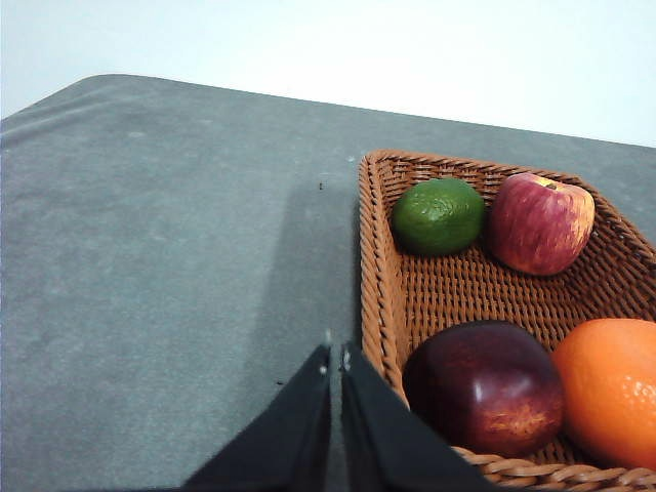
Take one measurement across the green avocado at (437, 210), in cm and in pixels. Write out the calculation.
True span: about 5.8 cm
Endpoints: (432, 178), (444, 254)
Apparent span = sqrt((444 - 432)^2 + (254 - 178)^2) = 77 px
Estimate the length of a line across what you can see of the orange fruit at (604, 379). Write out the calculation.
True span: about 6.6 cm
Endpoints: (604, 319), (604, 457)
Apparent span = 457 - 319 = 138 px
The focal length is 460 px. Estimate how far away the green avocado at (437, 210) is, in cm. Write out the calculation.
Depth = focal length * true span / apparent span = 460 * 5.8 / 77 = 34.6 cm
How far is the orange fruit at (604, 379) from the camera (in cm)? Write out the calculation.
Depth = focal length * true span / apparent span = 460 * 6.6 / 138 = 22.0 cm
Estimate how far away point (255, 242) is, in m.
0.376
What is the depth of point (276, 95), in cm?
71.5
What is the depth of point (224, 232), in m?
0.382
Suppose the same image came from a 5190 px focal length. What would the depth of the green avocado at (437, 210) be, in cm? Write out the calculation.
Depth = focal length * true span / apparent span = 5190 * 5.8 / 77 = 390.9 cm
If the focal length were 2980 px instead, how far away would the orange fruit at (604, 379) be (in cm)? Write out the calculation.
Depth = focal length * true span / apparent span = 2980 * 6.6 / 138 = 142.5 cm
